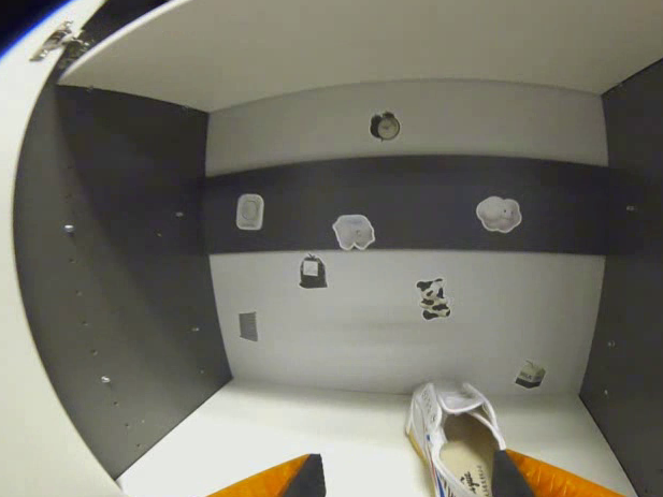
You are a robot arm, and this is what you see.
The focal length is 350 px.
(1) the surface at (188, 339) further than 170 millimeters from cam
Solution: Yes.
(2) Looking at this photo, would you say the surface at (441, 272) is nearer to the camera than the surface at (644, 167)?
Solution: No.
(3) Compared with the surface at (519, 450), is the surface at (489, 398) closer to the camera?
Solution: No.
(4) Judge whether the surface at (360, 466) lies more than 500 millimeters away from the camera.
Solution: No.
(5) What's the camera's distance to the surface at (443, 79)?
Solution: Approx. 335 millimeters.
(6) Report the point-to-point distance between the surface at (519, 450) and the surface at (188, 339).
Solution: Approx. 404 millimeters.
